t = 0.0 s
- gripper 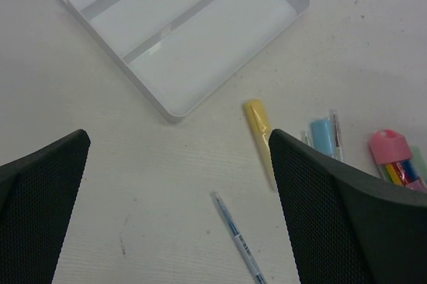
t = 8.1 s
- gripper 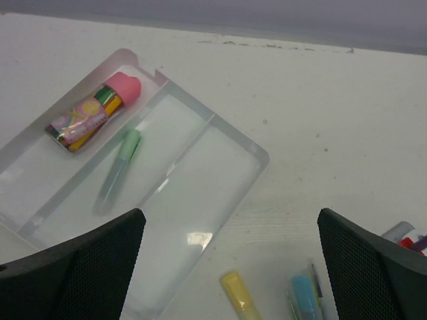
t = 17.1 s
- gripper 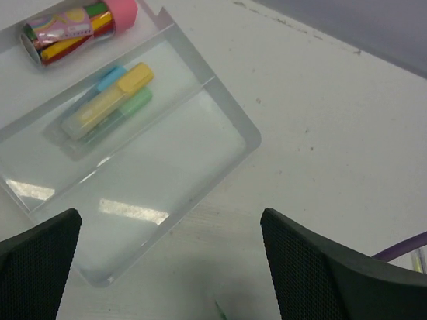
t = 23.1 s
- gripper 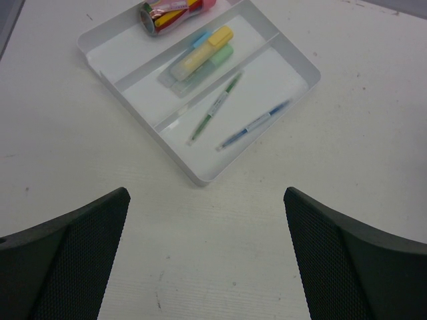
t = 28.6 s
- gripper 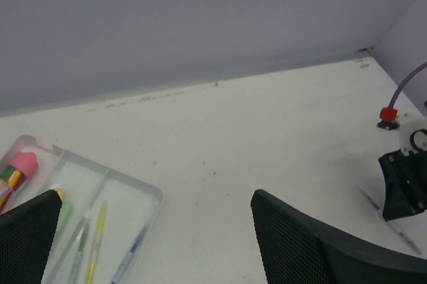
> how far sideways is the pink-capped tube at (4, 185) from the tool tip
23.7 cm to the left
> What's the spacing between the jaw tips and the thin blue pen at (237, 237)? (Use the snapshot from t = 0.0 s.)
24.9 cm
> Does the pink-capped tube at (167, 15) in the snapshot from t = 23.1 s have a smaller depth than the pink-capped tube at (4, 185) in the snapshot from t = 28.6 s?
yes
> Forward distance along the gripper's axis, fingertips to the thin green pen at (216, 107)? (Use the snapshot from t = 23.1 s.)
24.2 cm
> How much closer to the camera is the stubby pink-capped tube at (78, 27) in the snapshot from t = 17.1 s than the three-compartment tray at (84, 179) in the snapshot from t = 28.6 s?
22.6 cm
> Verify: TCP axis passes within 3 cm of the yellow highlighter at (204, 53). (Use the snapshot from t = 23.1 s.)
no
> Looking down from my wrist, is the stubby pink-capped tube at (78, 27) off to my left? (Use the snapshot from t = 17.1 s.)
yes
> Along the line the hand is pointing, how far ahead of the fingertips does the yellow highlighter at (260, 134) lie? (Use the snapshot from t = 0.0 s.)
14.1 cm
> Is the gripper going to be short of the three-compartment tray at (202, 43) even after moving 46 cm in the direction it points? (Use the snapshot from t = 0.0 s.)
no
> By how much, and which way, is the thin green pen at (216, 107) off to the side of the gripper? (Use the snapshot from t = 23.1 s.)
0.9 cm to the right
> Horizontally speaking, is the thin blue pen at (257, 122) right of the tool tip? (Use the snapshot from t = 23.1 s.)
yes
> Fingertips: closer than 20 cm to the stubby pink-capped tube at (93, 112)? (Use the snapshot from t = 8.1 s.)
no
